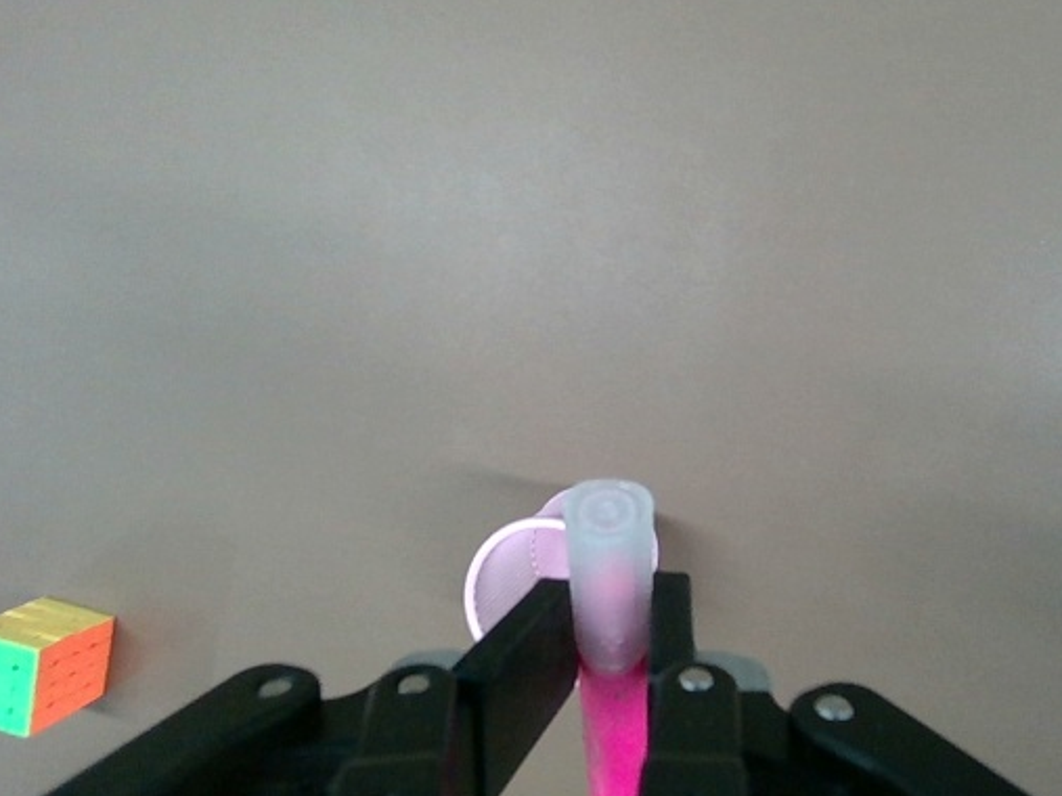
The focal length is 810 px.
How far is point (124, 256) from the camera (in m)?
0.557
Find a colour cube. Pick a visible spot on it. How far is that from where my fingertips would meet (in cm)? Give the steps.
Where the fingertips would meet: pixel (604, 655), depth: about 16.4 cm
Colour cube: pixel (45, 665), depth: about 52.4 cm
Ahead = object depth - fingertip depth = 52.4 - 16.4 = 36.0 cm
Right of the fingertips: about -38.7 cm
Down from the fingertips: about 14.4 cm
Distance = sqrt(ahead^2 + right^2 + down^2) = sqrt(36.0^2 + (-38.7)^2 + 14.4^2) = 54.8 cm
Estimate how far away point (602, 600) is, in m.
0.141
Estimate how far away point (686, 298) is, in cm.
49.4
